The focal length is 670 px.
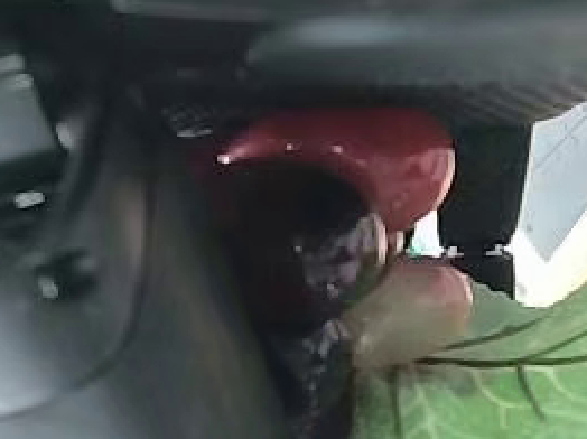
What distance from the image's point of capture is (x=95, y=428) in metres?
0.058

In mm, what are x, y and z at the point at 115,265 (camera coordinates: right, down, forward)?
(-15, 4, 57)

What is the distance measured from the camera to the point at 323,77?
0.072 m

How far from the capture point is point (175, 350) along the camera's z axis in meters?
0.063

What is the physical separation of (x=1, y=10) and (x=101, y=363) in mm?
30

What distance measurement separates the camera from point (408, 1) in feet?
0.196

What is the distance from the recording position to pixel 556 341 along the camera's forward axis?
0.114 meters

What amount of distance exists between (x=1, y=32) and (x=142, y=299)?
0.079ft

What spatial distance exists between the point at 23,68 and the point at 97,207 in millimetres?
12

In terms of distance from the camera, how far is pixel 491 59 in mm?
68

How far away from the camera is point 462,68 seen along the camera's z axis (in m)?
0.070

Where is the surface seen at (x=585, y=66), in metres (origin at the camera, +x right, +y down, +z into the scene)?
(0.029, -0.015, 0.071)

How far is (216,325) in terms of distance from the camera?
0.069 meters

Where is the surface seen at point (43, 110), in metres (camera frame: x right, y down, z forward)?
(-0.020, -0.009, 0.057)

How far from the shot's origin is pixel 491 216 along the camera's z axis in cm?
15.9
